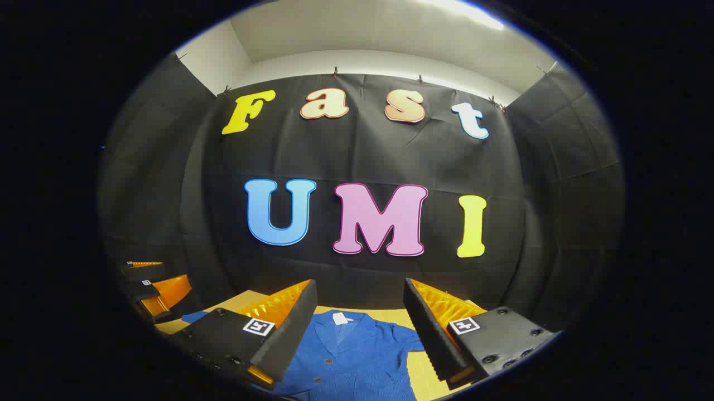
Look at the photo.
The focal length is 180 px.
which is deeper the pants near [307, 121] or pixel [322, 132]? not in view
Find a white tag. Give the pixel, then the depth in centimeters. [339, 318], 57 cm
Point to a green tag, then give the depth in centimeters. not in this picture
